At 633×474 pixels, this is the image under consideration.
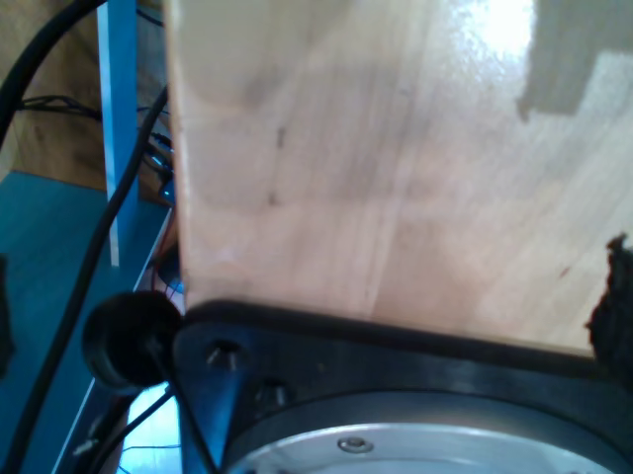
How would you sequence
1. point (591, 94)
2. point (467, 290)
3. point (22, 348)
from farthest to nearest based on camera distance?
point (22, 348) > point (467, 290) > point (591, 94)

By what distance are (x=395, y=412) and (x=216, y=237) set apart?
5.6 cm

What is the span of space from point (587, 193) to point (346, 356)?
60 mm

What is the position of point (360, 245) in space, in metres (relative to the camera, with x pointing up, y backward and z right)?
(-0.001, -0.118, 0.009)

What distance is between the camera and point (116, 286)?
3.300 feet

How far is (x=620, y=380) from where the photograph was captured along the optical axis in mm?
125

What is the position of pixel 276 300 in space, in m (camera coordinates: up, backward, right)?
(-0.013, -0.132, -0.008)

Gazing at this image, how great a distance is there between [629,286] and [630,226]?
18mm

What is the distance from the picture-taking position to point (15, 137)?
3.378 ft

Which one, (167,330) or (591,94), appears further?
(167,330)

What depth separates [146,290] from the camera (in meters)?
0.152

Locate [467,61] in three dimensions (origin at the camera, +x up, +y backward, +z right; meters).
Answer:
(0.027, -0.092, 0.023)

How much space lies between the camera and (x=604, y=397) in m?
0.133

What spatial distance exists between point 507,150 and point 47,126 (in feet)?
3.393

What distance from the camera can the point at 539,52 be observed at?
0.090 m

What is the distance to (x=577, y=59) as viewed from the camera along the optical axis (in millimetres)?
90

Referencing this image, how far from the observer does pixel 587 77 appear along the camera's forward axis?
0.092 metres

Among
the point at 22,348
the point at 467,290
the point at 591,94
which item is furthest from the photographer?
the point at 22,348

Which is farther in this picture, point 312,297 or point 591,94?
point 312,297

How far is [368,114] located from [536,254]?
0.044 m

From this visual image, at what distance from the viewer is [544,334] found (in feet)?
0.427

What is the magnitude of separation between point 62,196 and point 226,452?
1040 millimetres

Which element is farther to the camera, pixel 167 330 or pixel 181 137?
pixel 167 330
